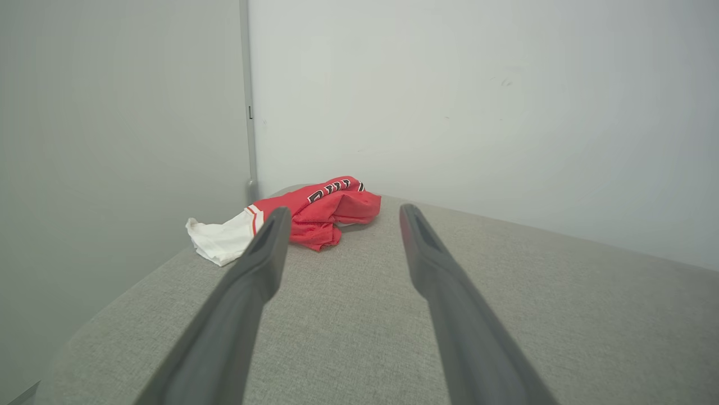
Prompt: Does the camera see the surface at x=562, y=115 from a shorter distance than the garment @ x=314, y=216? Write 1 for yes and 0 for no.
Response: 0

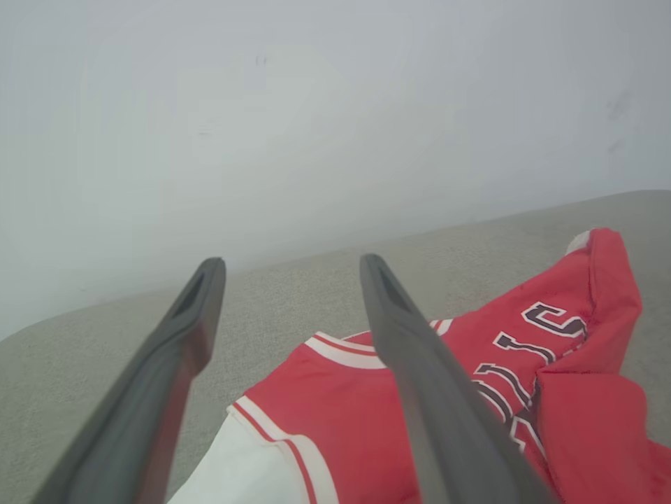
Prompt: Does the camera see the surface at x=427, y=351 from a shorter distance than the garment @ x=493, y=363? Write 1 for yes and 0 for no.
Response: 1

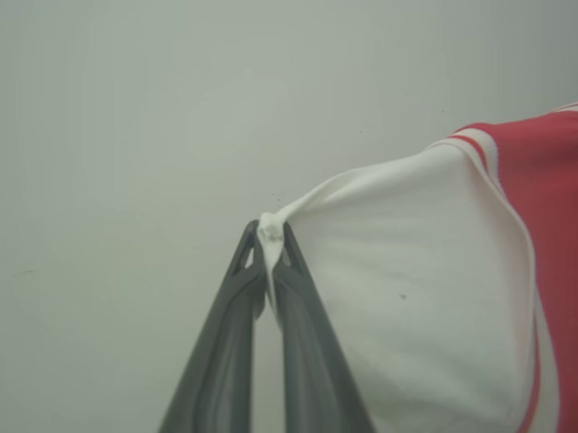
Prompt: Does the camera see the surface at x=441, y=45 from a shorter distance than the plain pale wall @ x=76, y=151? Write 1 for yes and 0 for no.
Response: 0

